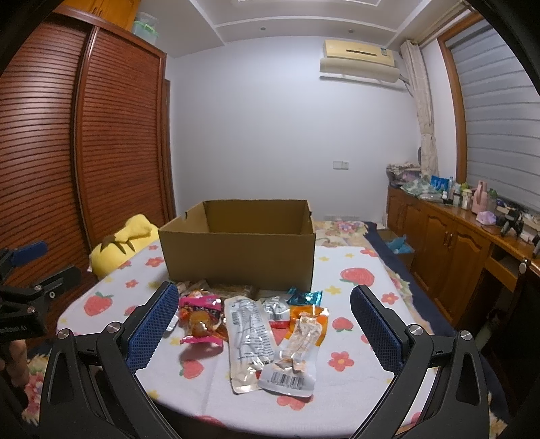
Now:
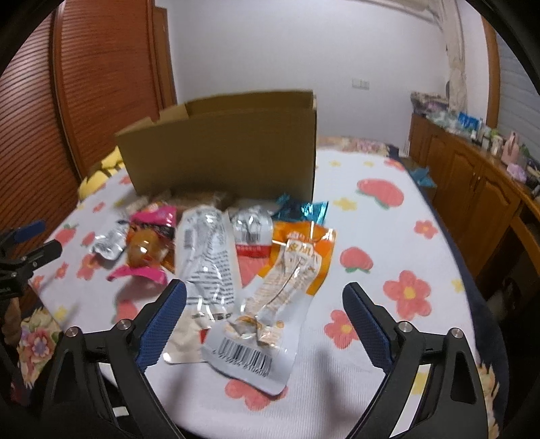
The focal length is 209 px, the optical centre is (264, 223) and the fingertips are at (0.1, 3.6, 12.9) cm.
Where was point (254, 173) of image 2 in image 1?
[273, 274]
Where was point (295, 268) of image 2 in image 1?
[308, 332]
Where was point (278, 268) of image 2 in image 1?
[297, 333]
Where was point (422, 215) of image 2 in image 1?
[387, 289]
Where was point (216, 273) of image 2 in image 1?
[259, 338]
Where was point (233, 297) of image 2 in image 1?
[272, 351]
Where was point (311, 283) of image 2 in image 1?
[317, 339]
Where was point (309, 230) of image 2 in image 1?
[312, 310]
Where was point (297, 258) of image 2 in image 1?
[308, 326]
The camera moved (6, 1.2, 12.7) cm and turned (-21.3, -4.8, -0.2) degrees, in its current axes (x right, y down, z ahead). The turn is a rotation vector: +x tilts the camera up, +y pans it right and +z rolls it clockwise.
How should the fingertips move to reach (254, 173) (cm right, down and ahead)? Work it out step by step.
Same point in image 1: (273, 274)
Lens distortion: small
With the camera's turn undone = (273, 274) rotated by (21.3, 4.8, 0.2) degrees = (290, 195)
Parallax in x = 290 - 254 = 36 px
Pixels from centre = 290 - 264 = 26 px
Depth = (focal length * move right - pixels from centre * move ahead) / parallax = (209 * 6 - 26 * 12.7) / 36 = (1254 - 330.2) / 36 = 923.8 / 36 = 25.7 cm
Right of the camera ≈ -1.2 cm
Down from the camera ≈ -6.4 cm
Offset = (right, down, depth) - fingertips = (-1.2, -6.4, 25.7) - (0.1, 3.6, 12.9) = (-1.3, -10.0, 12.8) cm
Would the fingertips close on that exact spot? no
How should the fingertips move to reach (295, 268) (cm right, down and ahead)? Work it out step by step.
Same point in image 1: (308, 332)
Lens distortion: too large to triangulate
Depth ≈ 16.9 cm
Right of the camera = (x - centre x) * depth / focal length = (295 - 264) * 16.9 / 209 = 2.5 cm
Down from the camera = (y - centre y) * depth / focal length = (268 - 223) * 16.9 / 209 = 3.6 cm
Offset = (right, down, depth) - fingertips = (2.5, 3.6, 16.9) - (0.1, 3.6, 12.9) = (2.4, 0.0, 4.0) cm
Would the fingertips close on that exact spot? no
